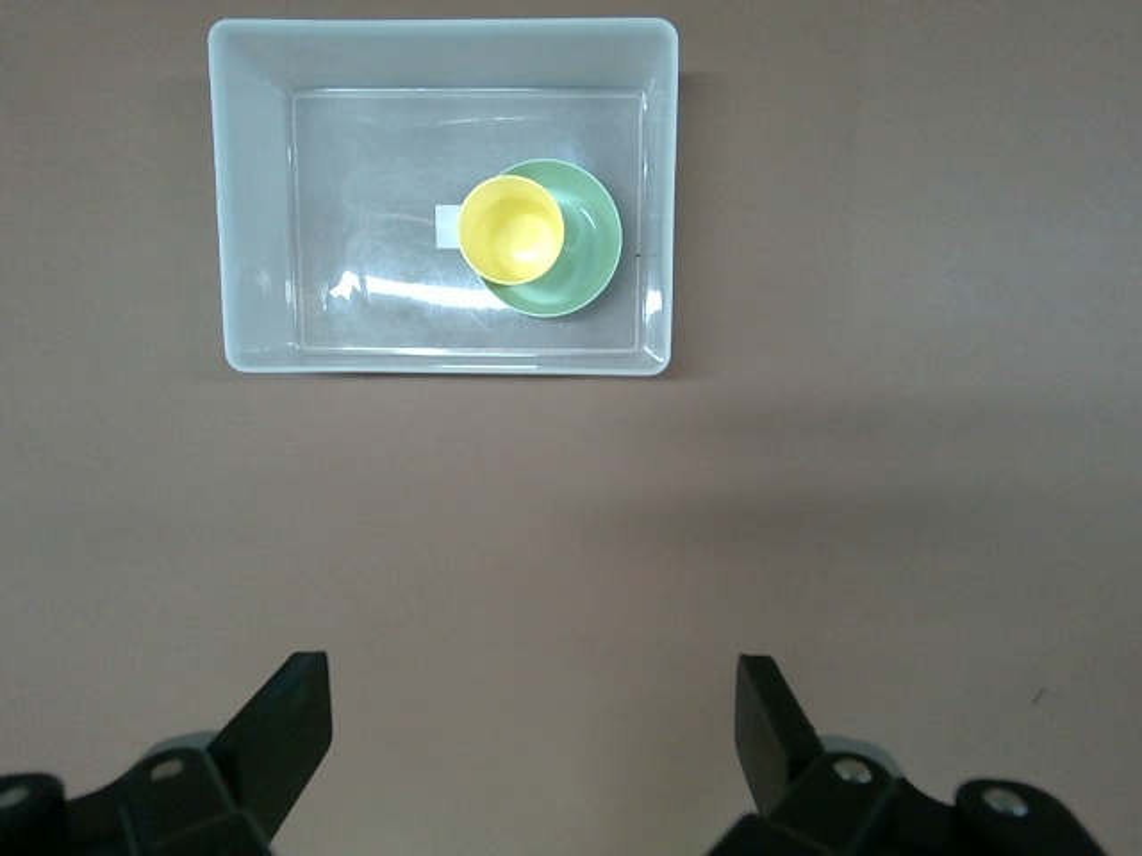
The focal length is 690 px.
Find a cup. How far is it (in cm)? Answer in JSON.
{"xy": [511, 229], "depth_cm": 52.2}
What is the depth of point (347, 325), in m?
0.59
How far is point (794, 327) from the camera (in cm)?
58.6
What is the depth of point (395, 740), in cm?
64.1
